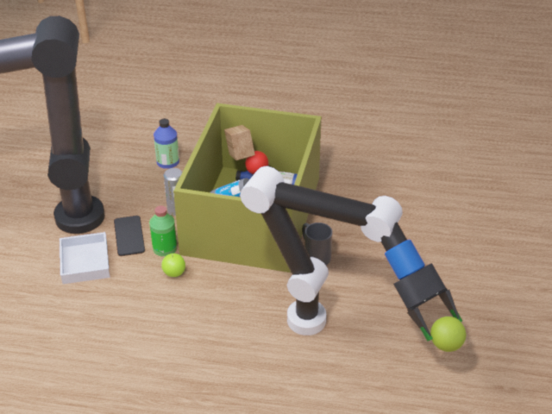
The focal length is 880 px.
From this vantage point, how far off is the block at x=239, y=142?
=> approx. 240 centimetres
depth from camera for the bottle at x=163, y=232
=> approx. 226 centimetres
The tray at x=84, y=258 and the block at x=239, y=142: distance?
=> approx. 52 centimetres
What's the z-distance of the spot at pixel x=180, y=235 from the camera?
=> approx. 227 centimetres
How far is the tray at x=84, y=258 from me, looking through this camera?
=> approx. 230 centimetres
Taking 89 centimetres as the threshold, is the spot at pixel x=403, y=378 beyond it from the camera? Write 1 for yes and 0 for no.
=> 1
